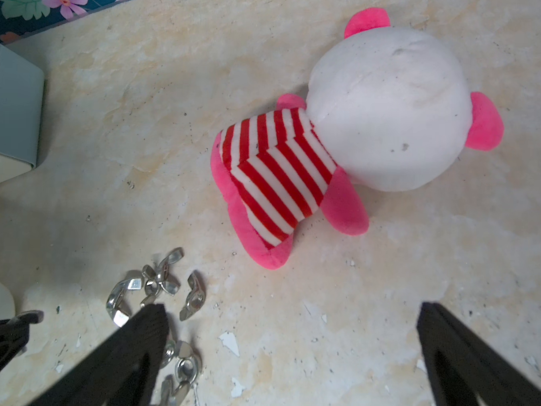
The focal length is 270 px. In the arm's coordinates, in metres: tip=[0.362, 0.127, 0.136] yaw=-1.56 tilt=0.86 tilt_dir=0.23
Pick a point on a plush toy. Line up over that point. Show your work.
Plush toy: at (346, 131)
Going straight down, the gripper lands at: (320, 297)
Gap right in the picture ≈ 0.028 m
Gap up in the picture ≈ 0.094 m
Picture right, in the arm's axes = (cos(yaw), sin(yaw)) = (cos(-1.56), sin(-1.56)) = (0.011, -1.000)
Picture up, in the arm's axes = (-sin(yaw), cos(yaw)) = (1.000, 0.011)
Move = gap right × picture right + gap up × picture up = 0.028 × (0.011, -1.000) + 0.094 × (1.000, 0.011) = (0.094, -0.027) m
Target = tip + move = (0.362, 0.127) + (0.094, -0.027) = (0.456, 0.100) m
Distance to move = √(0.094² + (-0.027)²) = 0.098 m
Lined up before moving (within 0.02 m)? 0.098 ≥ 0.02, so no
